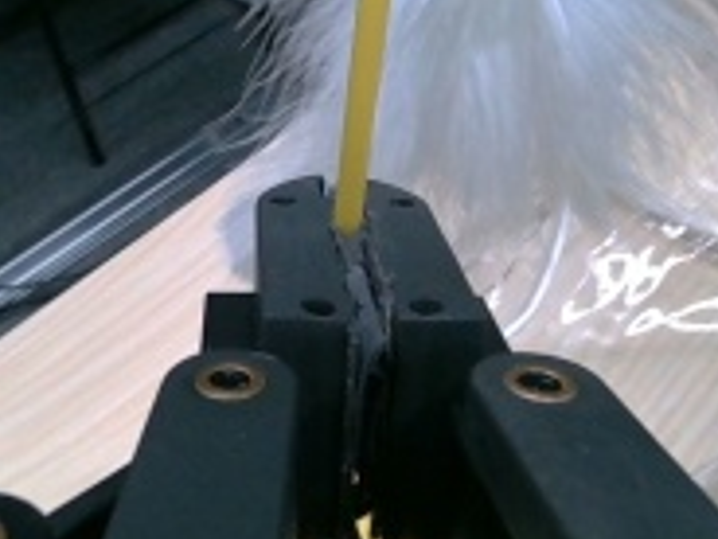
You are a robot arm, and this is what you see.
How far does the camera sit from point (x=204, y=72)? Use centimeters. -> 164.2 centimeters
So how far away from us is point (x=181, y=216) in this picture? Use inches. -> 21.8 inches
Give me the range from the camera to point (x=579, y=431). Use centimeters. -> 7.0 centimeters
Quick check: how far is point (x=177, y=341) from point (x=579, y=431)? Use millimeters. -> 440 millimeters
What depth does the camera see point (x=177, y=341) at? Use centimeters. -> 49.2 centimeters
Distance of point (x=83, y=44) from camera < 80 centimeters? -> nope
